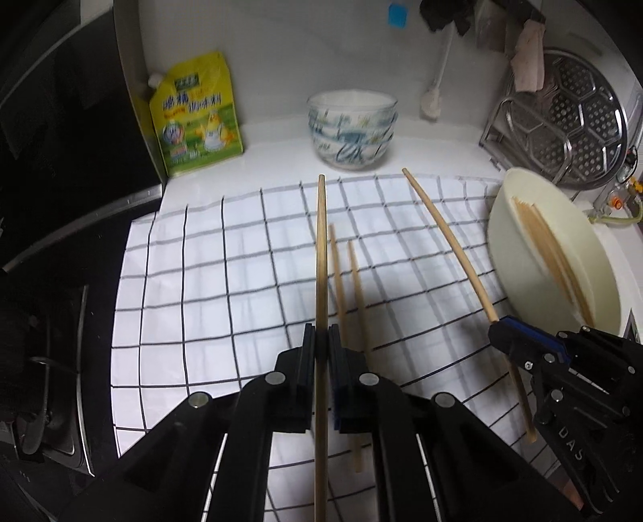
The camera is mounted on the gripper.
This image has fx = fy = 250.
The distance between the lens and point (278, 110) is 33.1cm.
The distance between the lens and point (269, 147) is 35.9cm.
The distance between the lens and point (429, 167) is 36.4cm.
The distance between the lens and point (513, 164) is 39.1cm.
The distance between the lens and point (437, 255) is 25.8cm.
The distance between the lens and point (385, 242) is 26.3cm.
